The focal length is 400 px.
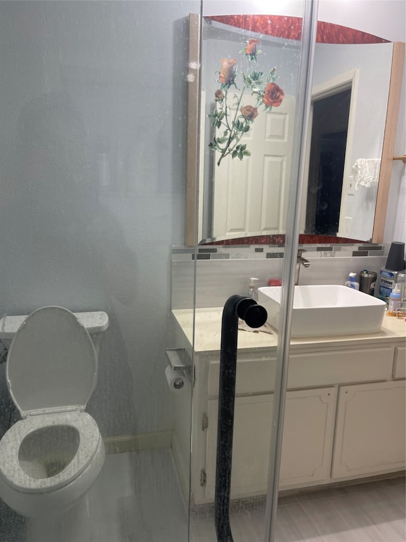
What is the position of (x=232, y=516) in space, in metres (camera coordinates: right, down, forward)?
(0.07, 0.55, 0.90)

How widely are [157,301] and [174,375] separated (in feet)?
0.62

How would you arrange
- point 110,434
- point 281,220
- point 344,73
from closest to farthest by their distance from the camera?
point 281,220, point 110,434, point 344,73

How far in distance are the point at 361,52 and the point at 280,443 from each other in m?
1.79

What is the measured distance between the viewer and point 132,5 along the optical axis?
0.90 m

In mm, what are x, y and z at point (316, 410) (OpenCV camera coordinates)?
(460, 561, 1633)

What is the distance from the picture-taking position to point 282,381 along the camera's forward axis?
918mm

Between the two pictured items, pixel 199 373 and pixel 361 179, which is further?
pixel 361 179

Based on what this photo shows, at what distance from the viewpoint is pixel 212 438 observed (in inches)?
34.9

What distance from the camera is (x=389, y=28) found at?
1.91 m

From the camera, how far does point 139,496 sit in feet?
3.29

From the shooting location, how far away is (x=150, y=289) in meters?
1.03

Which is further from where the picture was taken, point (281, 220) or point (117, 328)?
point (117, 328)

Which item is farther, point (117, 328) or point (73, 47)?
point (117, 328)

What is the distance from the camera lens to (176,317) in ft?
3.26

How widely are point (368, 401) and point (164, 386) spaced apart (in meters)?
1.08

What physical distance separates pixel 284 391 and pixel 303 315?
659 mm

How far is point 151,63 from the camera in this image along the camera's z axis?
933 millimetres

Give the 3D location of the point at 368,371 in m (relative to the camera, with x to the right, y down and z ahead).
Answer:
(0.69, 0.41, 1.67)

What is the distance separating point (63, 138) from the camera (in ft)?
2.97

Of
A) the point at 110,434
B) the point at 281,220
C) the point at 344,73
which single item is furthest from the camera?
the point at 344,73

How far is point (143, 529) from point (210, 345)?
19.7 inches

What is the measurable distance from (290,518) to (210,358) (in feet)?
3.85
